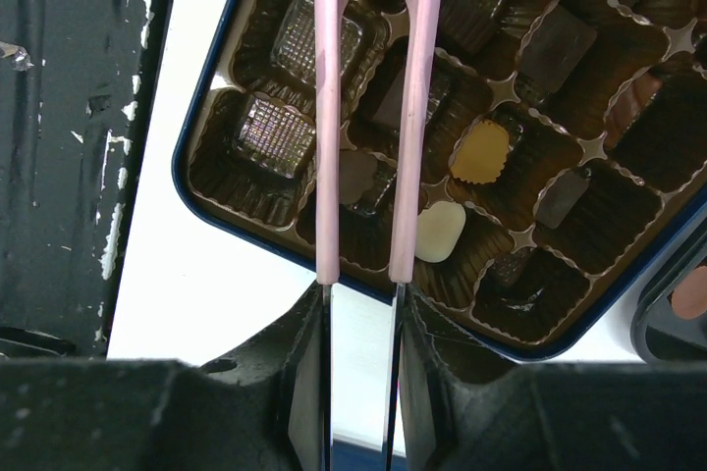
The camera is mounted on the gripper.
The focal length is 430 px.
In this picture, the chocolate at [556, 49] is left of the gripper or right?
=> It's right for the chocolate at [556, 49].
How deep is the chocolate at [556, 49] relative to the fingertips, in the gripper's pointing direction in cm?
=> 8.4 cm along the approach axis.
